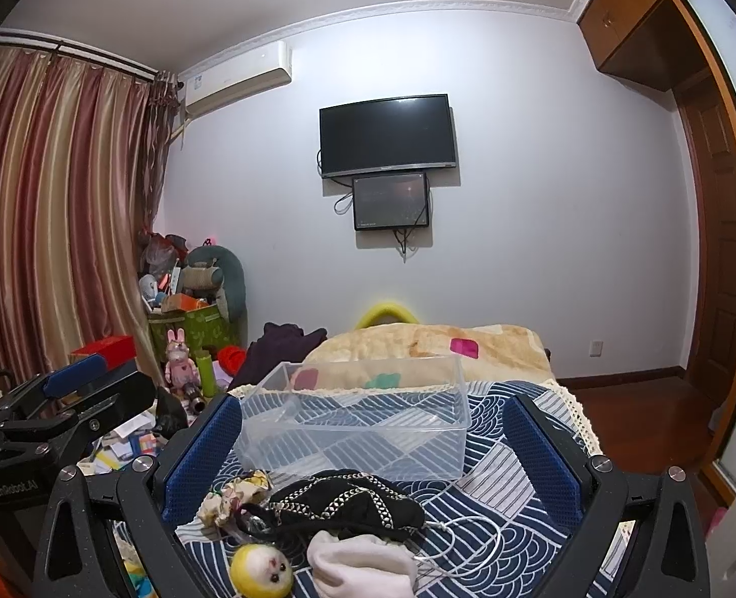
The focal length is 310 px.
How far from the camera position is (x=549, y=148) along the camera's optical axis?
138.9 centimetres

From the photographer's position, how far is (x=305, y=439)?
27.9 cm

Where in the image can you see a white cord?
[470,546]

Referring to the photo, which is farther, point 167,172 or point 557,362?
point 167,172

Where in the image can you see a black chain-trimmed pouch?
(343, 504)

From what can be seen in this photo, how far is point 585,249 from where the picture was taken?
143.7 cm

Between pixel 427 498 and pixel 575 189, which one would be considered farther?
pixel 575 189

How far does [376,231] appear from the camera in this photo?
5.528 feet

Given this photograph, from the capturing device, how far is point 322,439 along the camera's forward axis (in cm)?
27.5

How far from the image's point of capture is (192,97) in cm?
165.0

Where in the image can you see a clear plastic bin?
[358, 420]

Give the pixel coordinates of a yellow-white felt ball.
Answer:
[262,572]

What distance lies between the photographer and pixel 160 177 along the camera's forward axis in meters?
1.825

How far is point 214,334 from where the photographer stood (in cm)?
166.7

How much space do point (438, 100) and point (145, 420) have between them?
1.908 metres

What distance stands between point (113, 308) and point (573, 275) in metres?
2.653

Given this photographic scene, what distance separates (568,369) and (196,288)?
2327mm

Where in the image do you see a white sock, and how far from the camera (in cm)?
(362,572), 13.5 cm

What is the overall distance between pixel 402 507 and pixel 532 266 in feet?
5.343

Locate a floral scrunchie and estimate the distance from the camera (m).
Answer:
[232, 496], 0.217 m

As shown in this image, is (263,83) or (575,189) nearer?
(575,189)

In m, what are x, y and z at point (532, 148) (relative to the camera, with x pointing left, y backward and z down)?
(-0.901, -1.411, -0.841)

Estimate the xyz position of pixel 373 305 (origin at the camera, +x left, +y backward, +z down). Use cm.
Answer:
(-3.0, -175.8, 3.4)
